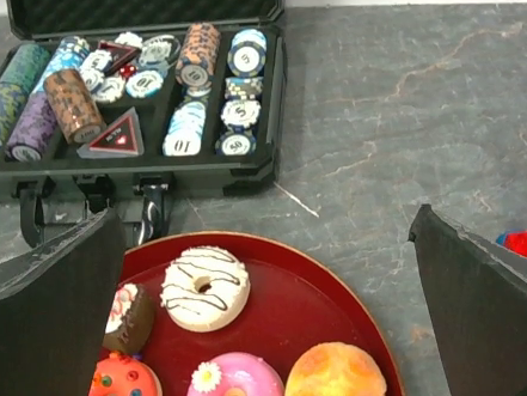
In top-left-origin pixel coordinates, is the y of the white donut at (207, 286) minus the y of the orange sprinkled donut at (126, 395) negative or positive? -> negative
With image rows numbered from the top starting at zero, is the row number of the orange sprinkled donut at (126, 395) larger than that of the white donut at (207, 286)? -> yes
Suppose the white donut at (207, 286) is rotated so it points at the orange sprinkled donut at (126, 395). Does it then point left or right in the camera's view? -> left
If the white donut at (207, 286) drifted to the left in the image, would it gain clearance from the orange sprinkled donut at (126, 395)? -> no
